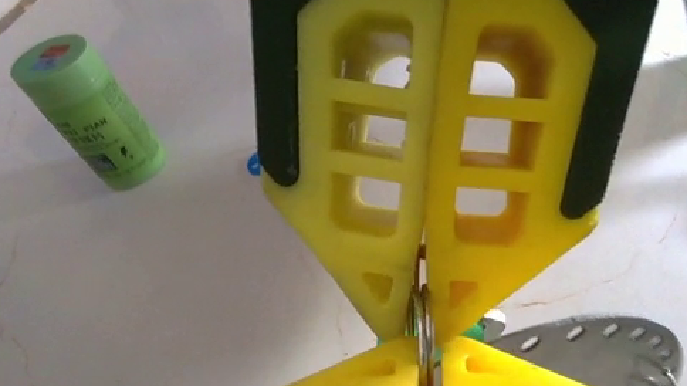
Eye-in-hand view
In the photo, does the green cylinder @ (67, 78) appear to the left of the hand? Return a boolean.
True
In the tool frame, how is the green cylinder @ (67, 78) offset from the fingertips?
Left 22.6 cm; down 3.2 cm; forward 26.3 cm
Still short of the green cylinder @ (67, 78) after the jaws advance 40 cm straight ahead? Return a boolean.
False
